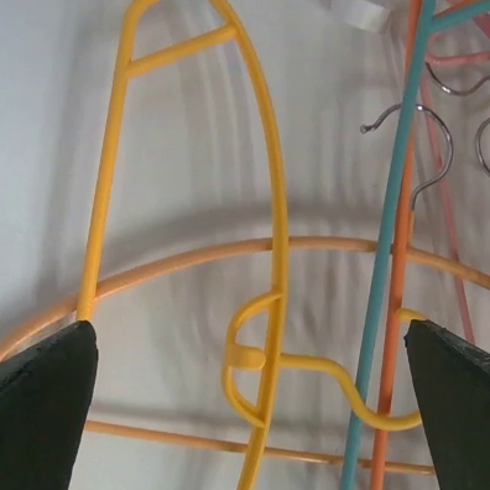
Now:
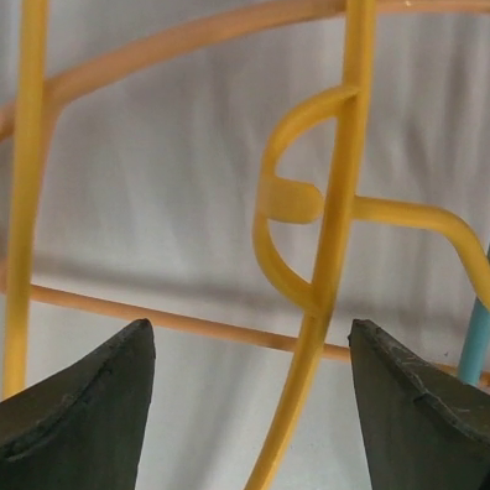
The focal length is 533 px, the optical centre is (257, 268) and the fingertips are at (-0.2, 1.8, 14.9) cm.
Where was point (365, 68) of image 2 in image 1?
[284, 282]
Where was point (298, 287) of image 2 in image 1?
[249, 409]
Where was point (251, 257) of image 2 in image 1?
[217, 392]
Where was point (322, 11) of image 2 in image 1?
[257, 249]
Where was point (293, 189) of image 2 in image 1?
[246, 351]
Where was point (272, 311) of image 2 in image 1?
[226, 428]
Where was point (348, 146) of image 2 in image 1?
[276, 325]
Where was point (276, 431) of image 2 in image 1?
out of view
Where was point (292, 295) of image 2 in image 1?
[245, 414]
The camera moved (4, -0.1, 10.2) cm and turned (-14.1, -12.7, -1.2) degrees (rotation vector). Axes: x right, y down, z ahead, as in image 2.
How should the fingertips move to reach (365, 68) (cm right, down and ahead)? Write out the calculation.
Same point in image 1: (284, 282)
Lens distortion: small
Corrected for the turn = (284, 282) rotated by (14.1, 12.7, 1.2) degrees = (410, 148)
Parallax in y = 148 - 68 = 80 px
Pixels from centre = 148 - 268 = -120 px
Depth = (focal length * move down - pixels from centre * move ahead) / parallax = (533 * (-0.1) - (-120) * 10.2) / 80 = (-53.3 - (-1224)) / 80 = 1170.7 / 80 = 14.6 cm
Right of the camera = (x - centre x) * depth / focal length = (365 - 257) * 14.6 / 533 = 3.0 cm
Down from the camera = (y - centre y) * depth / focal length = (68 - 268) * 14.6 / 533 = -5.5 cm
From the fingertips = (right, down, depth) - fingertips = (3.0, -5.5, 14.6) - (-0.2, 1.8, 14.9) = (3.2, -7.3, -0.3) cm
Would the fingertips close on that exact spot? no
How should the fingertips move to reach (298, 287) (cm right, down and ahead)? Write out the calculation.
Same point in image 1: (249, 409)
Lens distortion: small
Corrected for the turn = (249, 409) rotated by (14.1, 12.7, 1.2) degrees = (366, 277)
Parallax in x = 366 - 298 = 68 px
Pixels from centre = 366 - 257 = 109 px
Depth = (focal length * move right - pixels from centre * move ahead) / parallax = (533 * 4 - 109 * 10.2) / 68 = (2132 - 1111.8) / 68 = 1020.2 / 68 = 15.0 cm
Right of the camera = (x - centre x) * depth / focal length = (298 - 257) * 15.0 / 533 = 1.2 cm
Down from the camera = (y - centre y) * depth / focal length = (287 - 268) * 15.0 / 533 = 0.5 cm
From the fingertips = (right, down, depth) - fingertips = (1.2, 0.5, 15.0) - (-0.2, 1.8, 14.9) = (1.4, -1.3, 0.1) cm
Would the fingertips close on that exact spot? maybe
